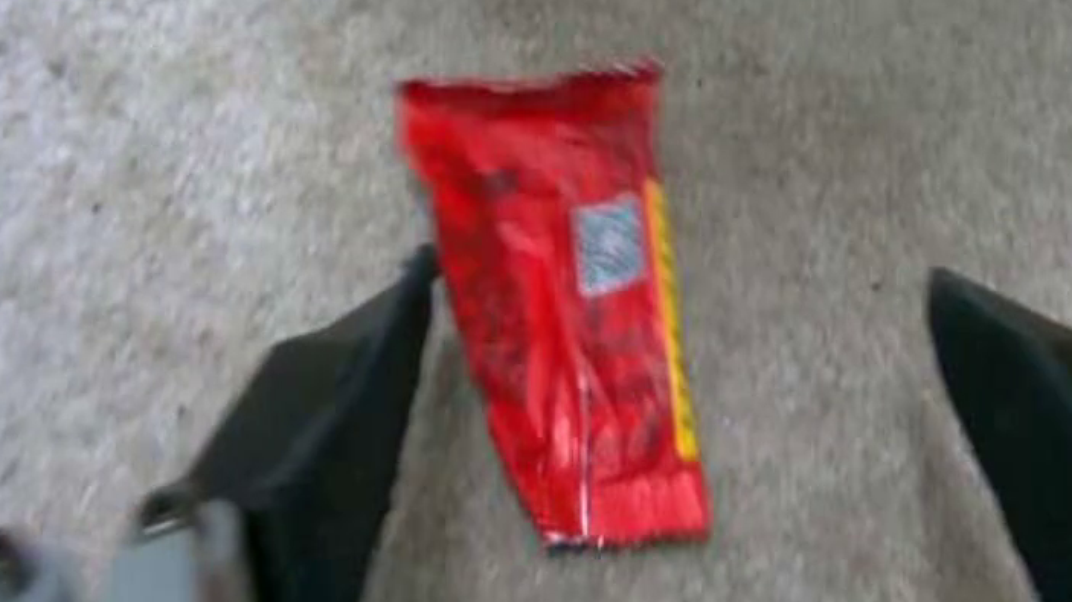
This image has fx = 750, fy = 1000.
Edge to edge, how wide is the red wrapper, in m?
Approximately 0.039 meters.
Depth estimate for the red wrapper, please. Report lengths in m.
Approximately 0.141 meters.
